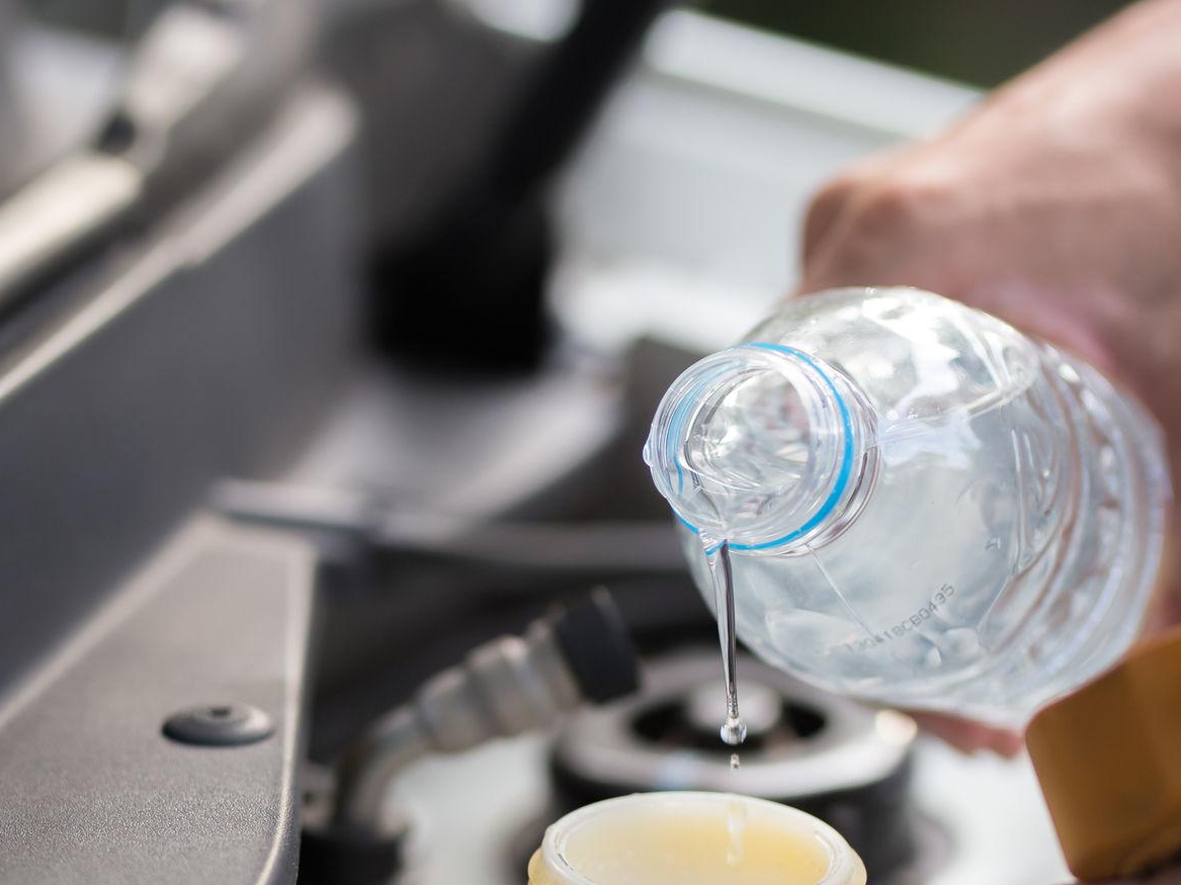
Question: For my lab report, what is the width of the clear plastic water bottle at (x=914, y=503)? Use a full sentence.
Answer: The span of the clear plastic water bottle at (x=914, y=503) from edge to edge is 6.9cm.

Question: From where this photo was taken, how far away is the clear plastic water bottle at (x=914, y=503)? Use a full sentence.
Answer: By my estimate, the clear plastic water bottle at (x=914, y=503) is 66.2cm from the camera.

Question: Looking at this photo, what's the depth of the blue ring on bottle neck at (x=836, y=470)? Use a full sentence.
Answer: The camera sees the blue ring on bottle neck at (x=836, y=470) at a depth of 59.1cm.

